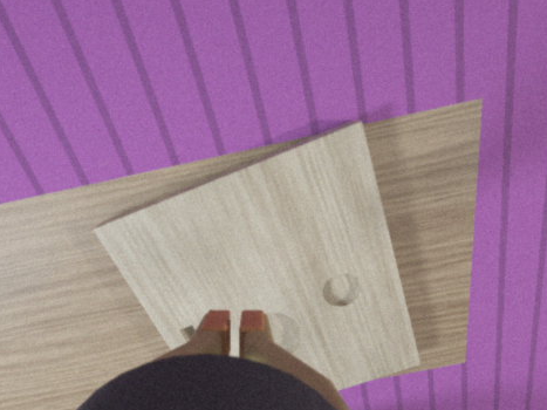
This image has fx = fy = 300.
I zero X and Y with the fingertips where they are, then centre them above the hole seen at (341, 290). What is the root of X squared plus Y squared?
2.9 inches
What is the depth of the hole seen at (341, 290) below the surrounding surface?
0.2 inches
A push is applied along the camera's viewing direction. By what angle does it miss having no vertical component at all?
73°
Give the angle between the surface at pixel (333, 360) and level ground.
0°
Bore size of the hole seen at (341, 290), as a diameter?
1.0 inches
